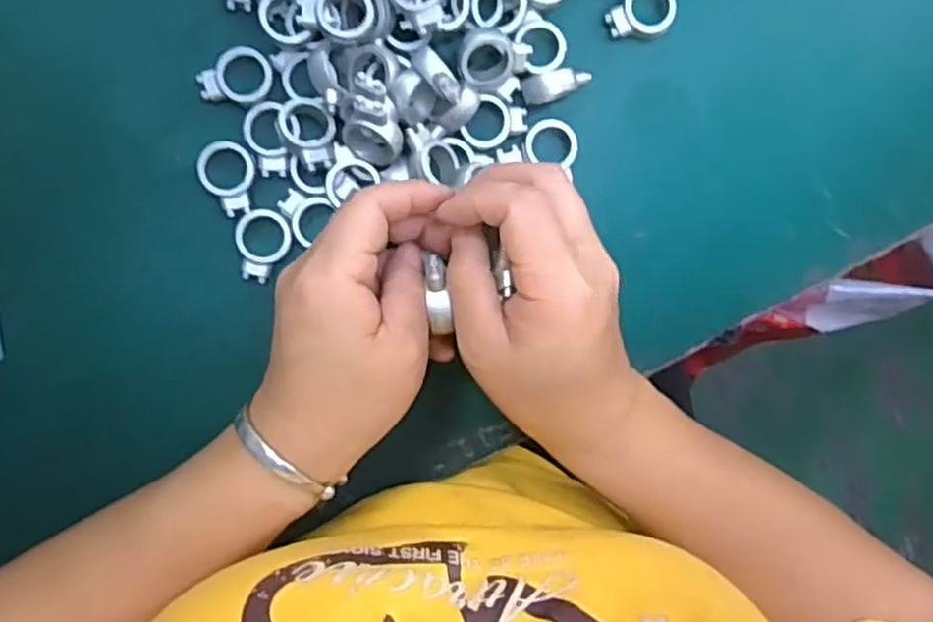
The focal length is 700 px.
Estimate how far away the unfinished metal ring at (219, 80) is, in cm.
32.6
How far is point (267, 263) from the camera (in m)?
0.329
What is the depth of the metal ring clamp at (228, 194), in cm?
32.8
